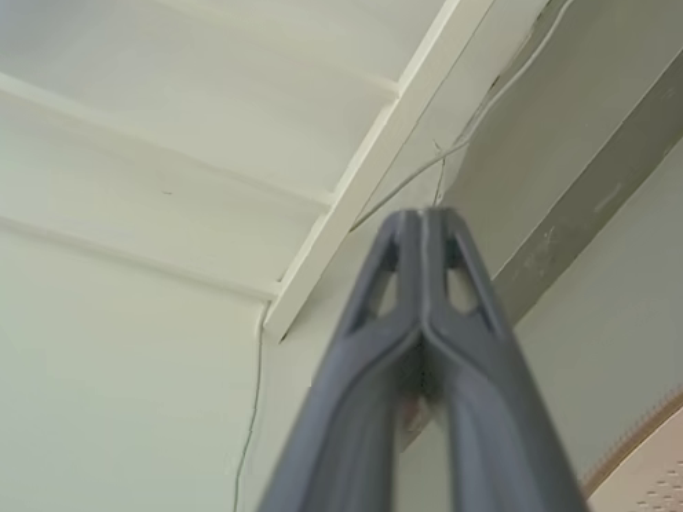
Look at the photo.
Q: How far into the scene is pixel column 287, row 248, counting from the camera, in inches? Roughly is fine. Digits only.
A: 43
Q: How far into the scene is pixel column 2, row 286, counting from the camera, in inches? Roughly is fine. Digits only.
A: 38
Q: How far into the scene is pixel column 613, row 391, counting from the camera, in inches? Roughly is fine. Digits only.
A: 27
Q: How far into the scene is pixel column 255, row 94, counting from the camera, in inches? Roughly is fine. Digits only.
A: 42
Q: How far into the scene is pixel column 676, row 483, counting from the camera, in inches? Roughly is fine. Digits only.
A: 19
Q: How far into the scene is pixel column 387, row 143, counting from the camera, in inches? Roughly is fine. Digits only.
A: 33
